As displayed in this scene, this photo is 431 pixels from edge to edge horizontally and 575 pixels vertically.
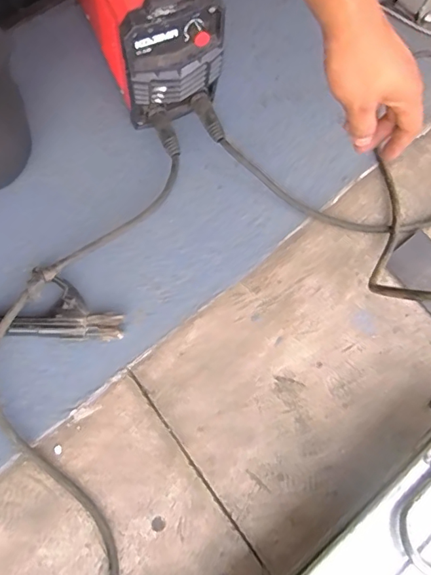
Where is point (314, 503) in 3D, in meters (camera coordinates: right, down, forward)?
(0.100, 0.223, 0.536)

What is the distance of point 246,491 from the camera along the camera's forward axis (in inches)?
21.00

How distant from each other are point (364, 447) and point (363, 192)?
0.313m

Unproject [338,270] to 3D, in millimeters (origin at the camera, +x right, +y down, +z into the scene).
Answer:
(152, -25, 607)

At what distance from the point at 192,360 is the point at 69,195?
0.877ft

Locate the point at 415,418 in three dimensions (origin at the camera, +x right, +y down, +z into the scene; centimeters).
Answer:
(21.7, 14.0, 56.1)

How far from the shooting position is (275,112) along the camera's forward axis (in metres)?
0.656

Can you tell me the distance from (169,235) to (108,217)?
8.4 centimetres

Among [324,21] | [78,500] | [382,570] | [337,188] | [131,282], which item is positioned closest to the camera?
[324,21]

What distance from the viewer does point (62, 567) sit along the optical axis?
1.632ft

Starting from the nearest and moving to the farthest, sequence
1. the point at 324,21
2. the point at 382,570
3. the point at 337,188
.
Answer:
the point at 324,21 < the point at 382,570 < the point at 337,188

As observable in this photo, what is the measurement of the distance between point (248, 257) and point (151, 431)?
23.6cm

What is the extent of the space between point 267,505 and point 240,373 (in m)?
0.135

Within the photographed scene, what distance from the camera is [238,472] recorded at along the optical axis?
0.537 meters

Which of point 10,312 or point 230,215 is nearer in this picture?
point 10,312

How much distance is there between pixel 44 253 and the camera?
1.894 feet

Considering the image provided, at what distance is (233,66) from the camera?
684mm

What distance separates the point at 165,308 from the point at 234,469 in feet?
0.628

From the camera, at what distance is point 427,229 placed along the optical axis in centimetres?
62.9

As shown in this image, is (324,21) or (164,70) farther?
(164,70)

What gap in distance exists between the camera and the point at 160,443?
0.538 m

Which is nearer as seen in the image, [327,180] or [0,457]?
[0,457]

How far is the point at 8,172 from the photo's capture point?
0.536 meters
